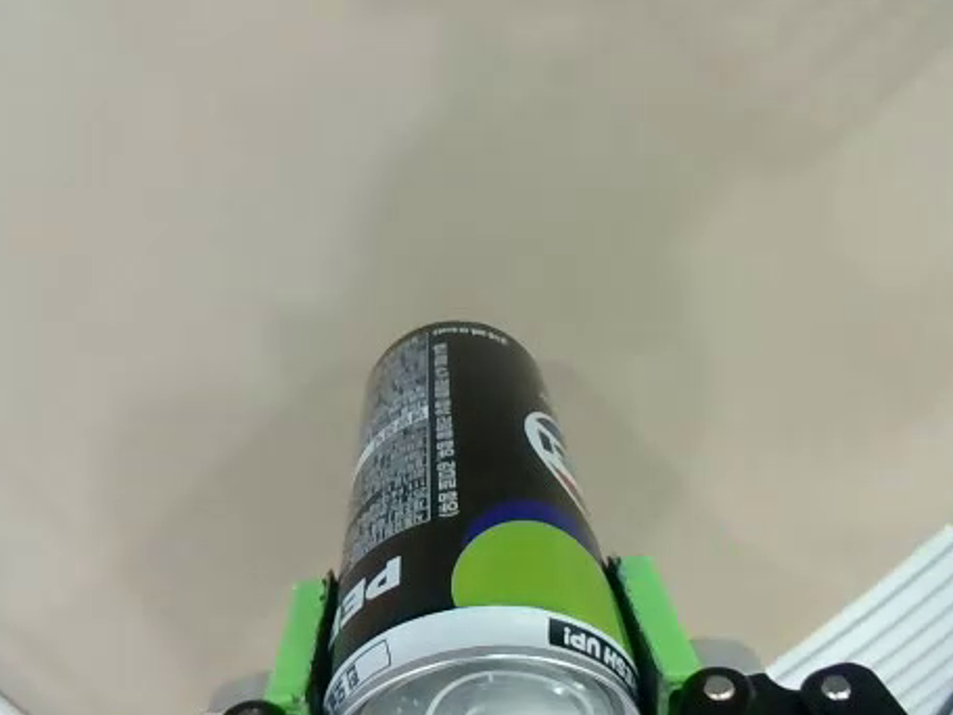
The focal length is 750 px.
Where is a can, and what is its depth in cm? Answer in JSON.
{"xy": [481, 688], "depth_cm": 11.0}
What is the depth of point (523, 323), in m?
0.27
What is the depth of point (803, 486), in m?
0.29
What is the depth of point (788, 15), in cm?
23.0
